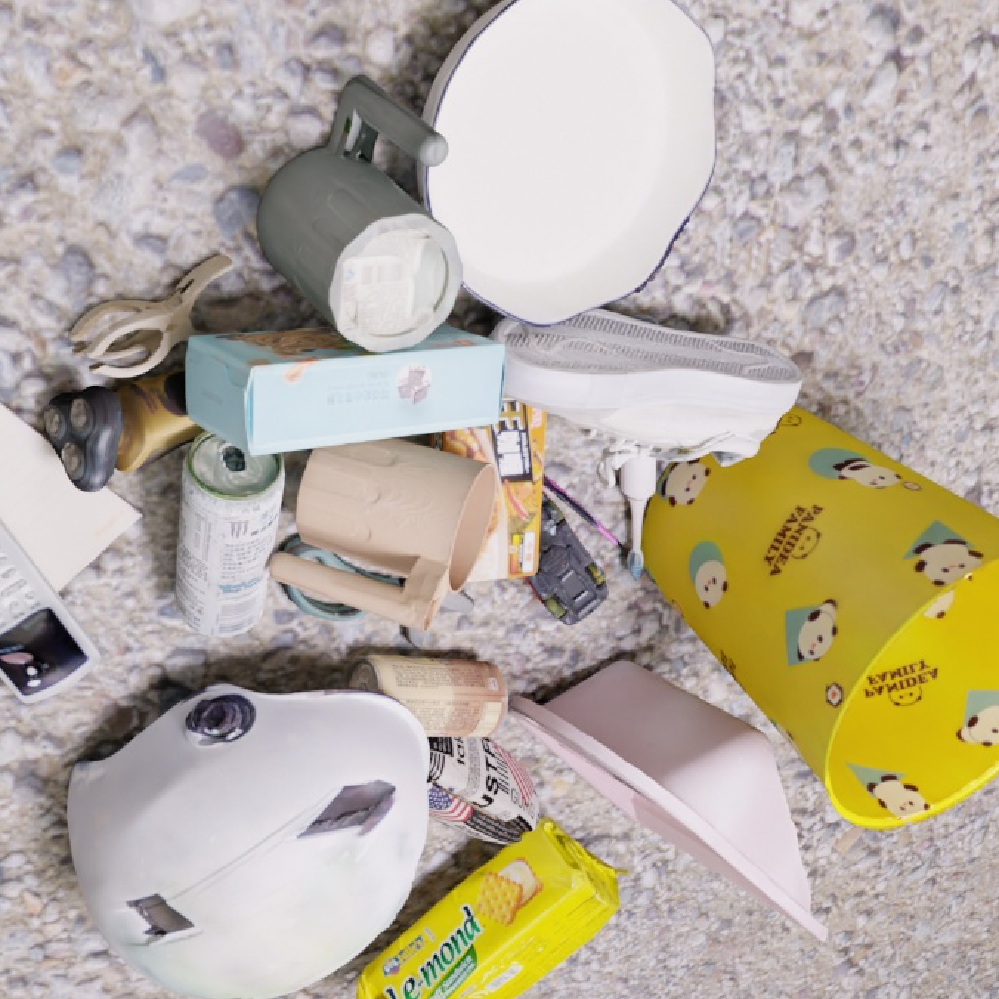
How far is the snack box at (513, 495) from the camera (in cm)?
89.8
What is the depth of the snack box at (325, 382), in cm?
77.1
